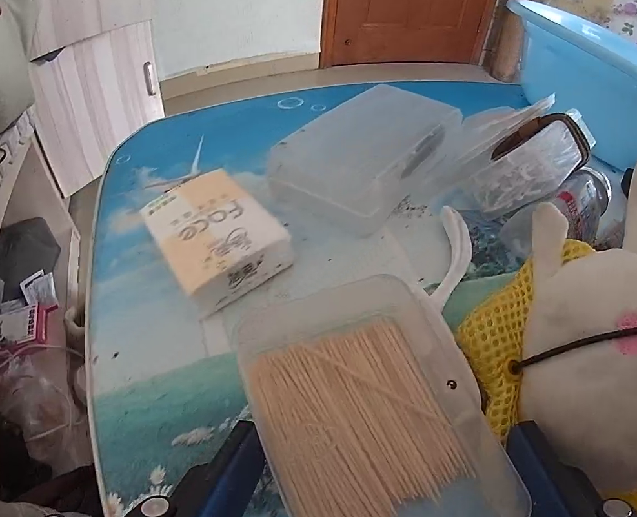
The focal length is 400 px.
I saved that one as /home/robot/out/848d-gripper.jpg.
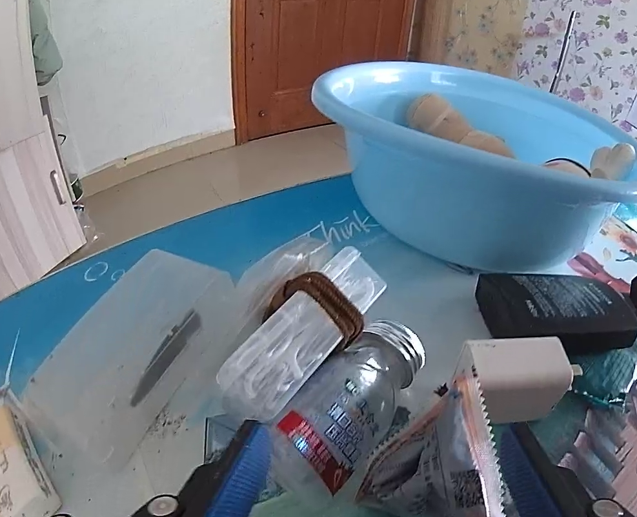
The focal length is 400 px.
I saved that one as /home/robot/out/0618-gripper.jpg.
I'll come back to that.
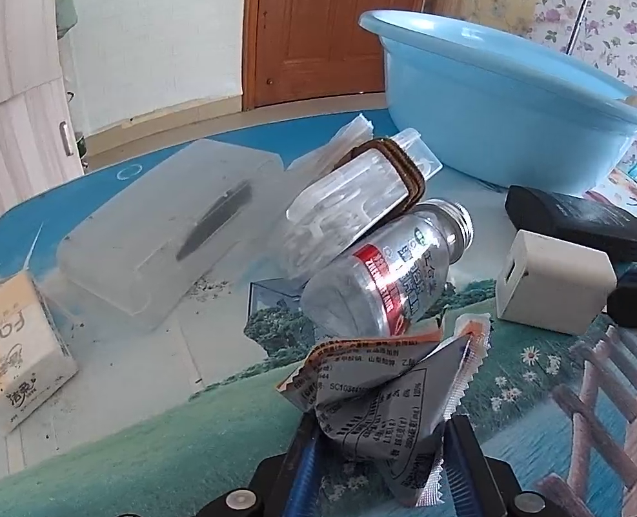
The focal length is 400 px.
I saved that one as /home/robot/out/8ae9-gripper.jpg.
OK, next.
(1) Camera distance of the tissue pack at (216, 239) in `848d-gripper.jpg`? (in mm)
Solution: 153 mm
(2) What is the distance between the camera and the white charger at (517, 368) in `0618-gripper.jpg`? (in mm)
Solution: 137 mm
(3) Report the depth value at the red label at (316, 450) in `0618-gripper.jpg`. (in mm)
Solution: 121 mm
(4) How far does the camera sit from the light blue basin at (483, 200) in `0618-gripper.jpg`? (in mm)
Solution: 184 mm
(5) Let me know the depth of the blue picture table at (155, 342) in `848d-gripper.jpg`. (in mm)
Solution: 147 mm
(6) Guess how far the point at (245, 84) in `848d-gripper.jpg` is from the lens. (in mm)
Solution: 1512 mm
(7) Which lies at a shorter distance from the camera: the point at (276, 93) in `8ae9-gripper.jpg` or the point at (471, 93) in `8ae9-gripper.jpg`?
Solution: the point at (471, 93) in `8ae9-gripper.jpg`
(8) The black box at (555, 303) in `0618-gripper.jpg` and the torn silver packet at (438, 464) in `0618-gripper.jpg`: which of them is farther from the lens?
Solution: the black box
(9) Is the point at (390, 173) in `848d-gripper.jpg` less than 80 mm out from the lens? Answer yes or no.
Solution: no
